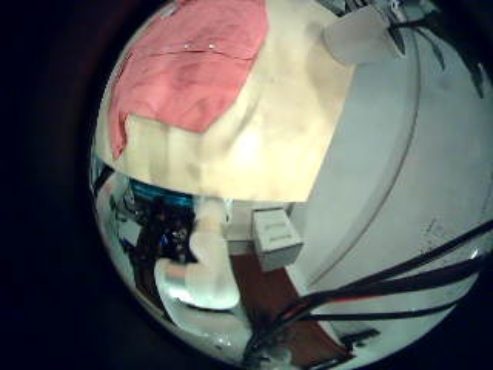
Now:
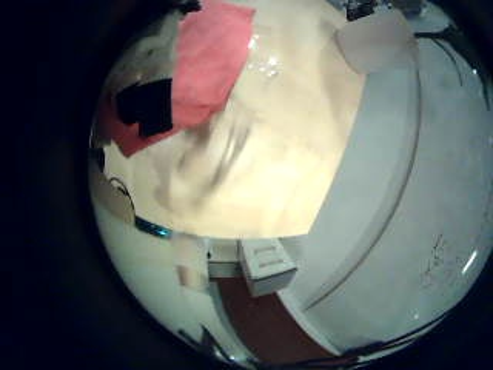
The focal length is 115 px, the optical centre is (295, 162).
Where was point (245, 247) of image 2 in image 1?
[257, 222]
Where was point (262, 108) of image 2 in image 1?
[265, 106]
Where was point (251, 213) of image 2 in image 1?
[261, 179]
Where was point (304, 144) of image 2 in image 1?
[297, 128]
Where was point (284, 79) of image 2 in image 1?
[279, 83]
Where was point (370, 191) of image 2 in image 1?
[368, 171]
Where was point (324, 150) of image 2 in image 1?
[314, 132]
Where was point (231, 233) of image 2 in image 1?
[247, 195]
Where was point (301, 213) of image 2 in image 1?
[299, 182]
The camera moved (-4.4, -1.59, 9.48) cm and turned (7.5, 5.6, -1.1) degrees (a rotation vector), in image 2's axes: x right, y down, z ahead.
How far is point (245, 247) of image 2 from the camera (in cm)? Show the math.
In image 1: (257, 222)
Lens distortion: too large to triangulate
Estimated depth: about 80.4 cm
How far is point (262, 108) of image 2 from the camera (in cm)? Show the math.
In image 1: (265, 106)
Lens distortion: too large to triangulate
Estimated depth: about 18.4 cm
